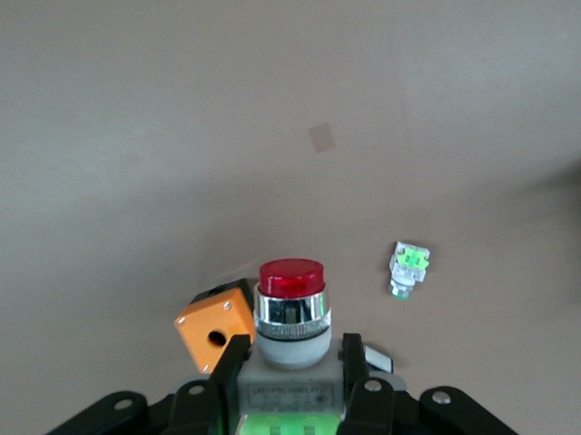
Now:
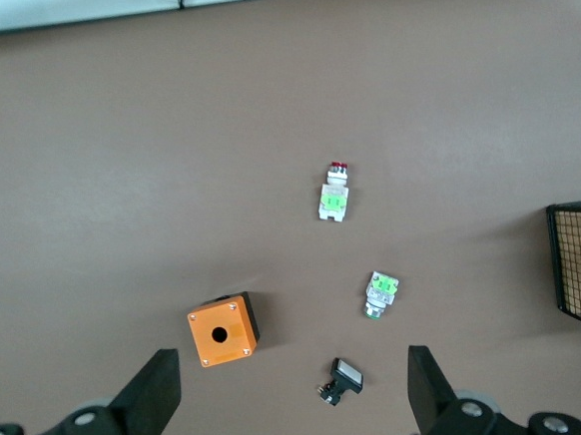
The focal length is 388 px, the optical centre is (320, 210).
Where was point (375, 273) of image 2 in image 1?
[400, 245]
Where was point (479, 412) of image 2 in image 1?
on the gripper
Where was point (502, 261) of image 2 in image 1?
[558, 214]
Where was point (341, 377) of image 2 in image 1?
[368, 368]
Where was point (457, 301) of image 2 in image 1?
[502, 267]
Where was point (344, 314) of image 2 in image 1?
[365, 294]
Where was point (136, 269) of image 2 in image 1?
[107, 264]
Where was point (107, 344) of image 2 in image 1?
[92, 350]
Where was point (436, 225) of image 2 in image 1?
[474, 177]
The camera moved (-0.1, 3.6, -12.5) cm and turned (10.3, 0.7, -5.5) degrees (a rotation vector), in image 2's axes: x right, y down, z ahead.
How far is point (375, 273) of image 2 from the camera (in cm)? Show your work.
In image 1: (400, 245)
Lens distortion: small
With the camera's turn undone = (400, 245) rotated by (-10.3, -0.7, 5.5) degrees = (391, 325)
Shift in y = 325 - 273 = 52 px
Pixels from centre = 325 - 210 = 115 px
Depth = (focal length * move down - pixels from centre * move ahead) / shift = (388 * 3.6 - 115 * (-12.5)) / 52 = (1396.8 - (-1437.5)) / 52 = 2834.3 / 52 = 54.5 cm
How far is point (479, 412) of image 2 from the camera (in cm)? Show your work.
In image 1: it moves with the camera, so can't triangulate
Estimated depth: about 10.2 cm
